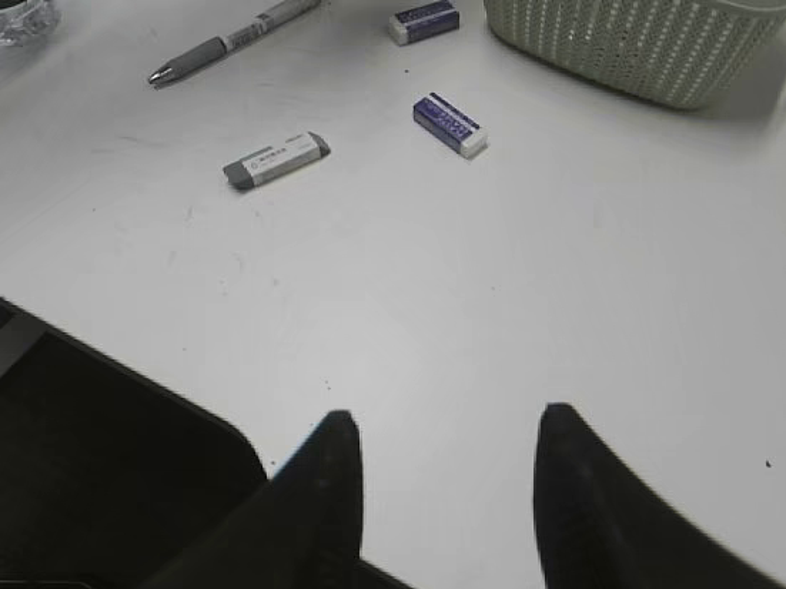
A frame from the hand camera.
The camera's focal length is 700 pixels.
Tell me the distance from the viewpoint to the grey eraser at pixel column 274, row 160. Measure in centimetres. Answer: 41.4 cm, roughly.
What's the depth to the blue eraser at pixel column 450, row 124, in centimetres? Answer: 43.9 cm or so.
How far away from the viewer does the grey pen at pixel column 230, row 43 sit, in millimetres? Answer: The depth is 466 mm.
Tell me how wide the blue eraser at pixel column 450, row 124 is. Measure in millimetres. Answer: Looks like 22 mm.
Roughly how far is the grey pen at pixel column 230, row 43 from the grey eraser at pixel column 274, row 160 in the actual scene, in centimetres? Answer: Looks like 11.1 cm.
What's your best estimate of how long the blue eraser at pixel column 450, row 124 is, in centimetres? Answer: My estimate is 5.2 cm.
